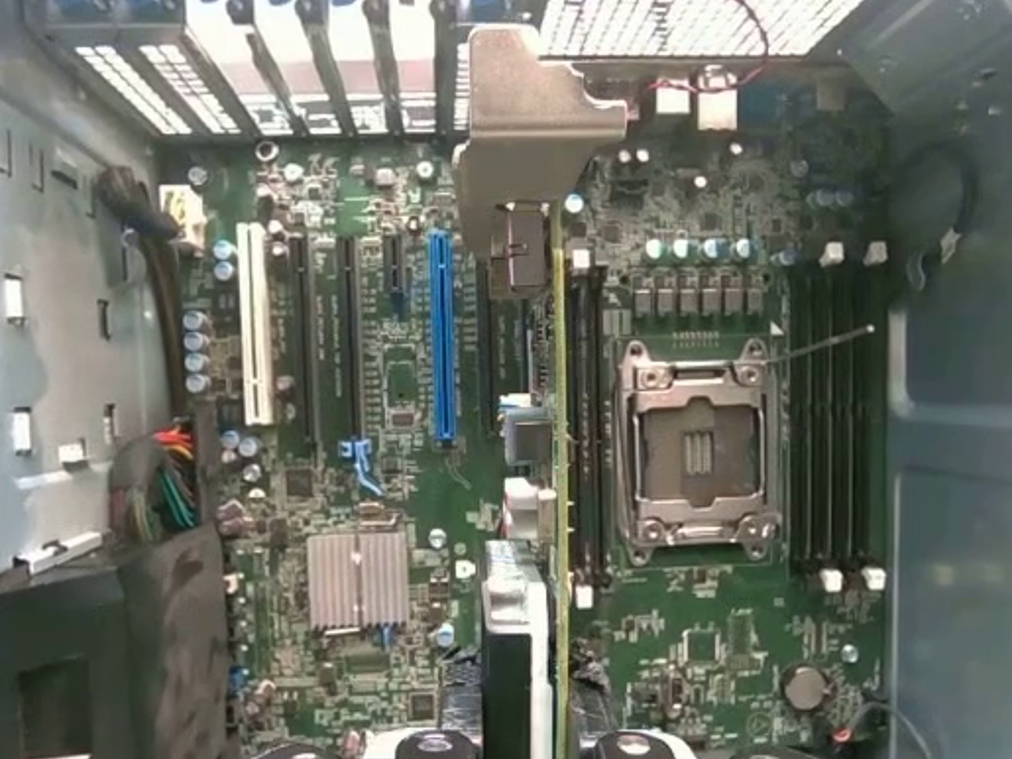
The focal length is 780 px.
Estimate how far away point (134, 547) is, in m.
0.26
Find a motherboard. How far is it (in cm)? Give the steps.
Pixel: (382, 392)
Endpoints: (221, 439), (881, 410)
Size in the image = √((881 − 221)² + (439 − 410)²) = 661 px
Real size ≈ 30.3 cm
Distance from the camera = focal length × real size ÷ size in the image = 780 × 30.3 ÷ 661 = 35.8 cm
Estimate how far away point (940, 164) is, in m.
0.32
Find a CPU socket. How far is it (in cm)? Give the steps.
Pixel: (696, 421)
Endpoints: (695, 361), (698, 544)
Size in the image = √((698 − 695)² + (544 − 361)²) = 183 px
Real size ≈ 8.4 cm
Distance from the camera = focal length × real size ÷ size in the image = 780 × 8.4 ÷ 183 = 35.8 cm
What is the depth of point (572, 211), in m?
0.34
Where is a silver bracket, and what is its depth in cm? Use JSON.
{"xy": [535, 126], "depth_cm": 12.4}
